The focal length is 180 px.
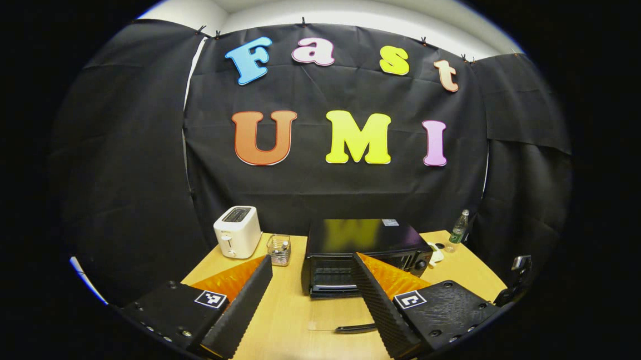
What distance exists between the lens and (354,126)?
76.3 centimetres

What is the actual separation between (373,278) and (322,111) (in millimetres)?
769

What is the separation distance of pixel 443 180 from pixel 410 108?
0.463m

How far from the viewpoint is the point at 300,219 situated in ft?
2.673

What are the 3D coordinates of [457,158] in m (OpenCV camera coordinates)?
(0.741, -0.134, 0.741)

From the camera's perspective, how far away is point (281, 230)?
812mm

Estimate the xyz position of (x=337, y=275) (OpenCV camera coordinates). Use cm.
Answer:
(4.6, 29.2, 41.5)

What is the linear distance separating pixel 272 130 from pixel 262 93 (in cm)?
21.9

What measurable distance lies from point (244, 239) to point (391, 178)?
697mm

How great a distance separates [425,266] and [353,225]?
0.239 metres

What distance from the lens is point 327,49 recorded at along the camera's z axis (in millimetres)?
650

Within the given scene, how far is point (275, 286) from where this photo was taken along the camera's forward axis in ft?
1.337

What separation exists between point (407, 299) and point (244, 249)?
0.569 m

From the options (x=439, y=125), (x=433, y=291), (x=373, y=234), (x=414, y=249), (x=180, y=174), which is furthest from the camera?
(x=439, y=125)

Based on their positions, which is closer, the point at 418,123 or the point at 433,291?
the point at 433,291

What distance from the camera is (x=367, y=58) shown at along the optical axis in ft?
2.201

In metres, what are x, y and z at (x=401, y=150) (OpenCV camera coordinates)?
(0.394, -0.165, 0.788)

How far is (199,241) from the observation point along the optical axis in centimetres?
72.8

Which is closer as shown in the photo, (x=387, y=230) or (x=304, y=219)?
(x=387, y=230)

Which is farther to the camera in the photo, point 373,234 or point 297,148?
point 297,148

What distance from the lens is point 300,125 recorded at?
29.44 inches

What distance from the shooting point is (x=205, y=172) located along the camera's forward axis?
0.709 meters

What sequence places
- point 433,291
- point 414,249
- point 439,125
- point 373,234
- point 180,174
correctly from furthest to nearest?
point 439,125, point 180,174, point 373,234, point 414,249, point 433,291
